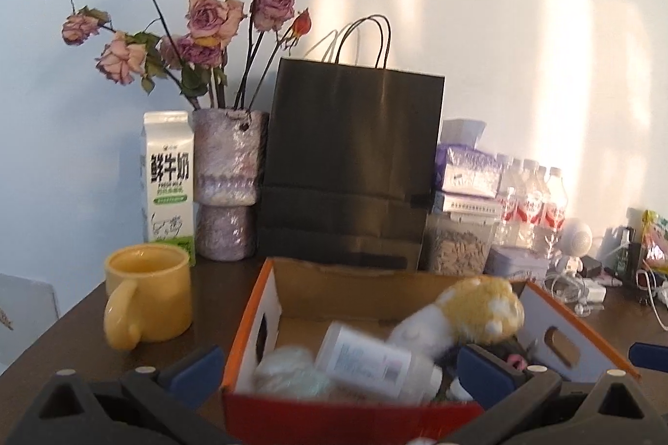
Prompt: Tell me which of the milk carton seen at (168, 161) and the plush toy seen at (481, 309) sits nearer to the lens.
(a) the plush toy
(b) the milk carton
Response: (a)

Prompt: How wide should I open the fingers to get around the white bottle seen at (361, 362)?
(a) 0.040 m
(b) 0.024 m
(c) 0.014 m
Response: (a)

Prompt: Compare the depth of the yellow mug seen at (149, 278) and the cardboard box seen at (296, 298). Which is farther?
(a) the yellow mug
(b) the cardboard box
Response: (b)

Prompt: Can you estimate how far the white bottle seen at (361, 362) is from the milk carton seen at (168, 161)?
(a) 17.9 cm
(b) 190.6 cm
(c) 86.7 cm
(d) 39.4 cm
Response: (d)

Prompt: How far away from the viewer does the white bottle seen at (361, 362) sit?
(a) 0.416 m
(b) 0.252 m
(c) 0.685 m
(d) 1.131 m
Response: (b)

